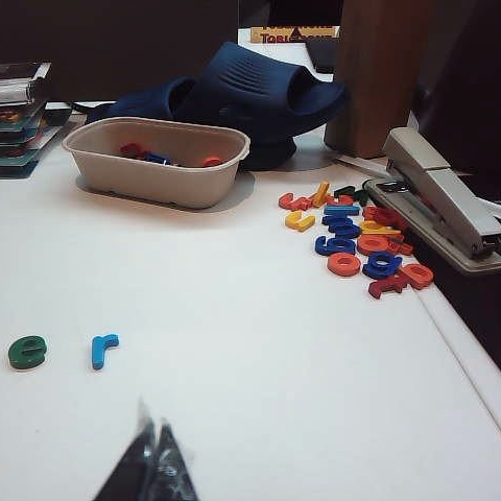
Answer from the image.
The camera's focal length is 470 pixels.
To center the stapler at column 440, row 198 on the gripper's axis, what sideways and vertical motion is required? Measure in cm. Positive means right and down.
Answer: (19.5, 8.3)
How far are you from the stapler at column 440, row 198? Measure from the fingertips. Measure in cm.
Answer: 35.8
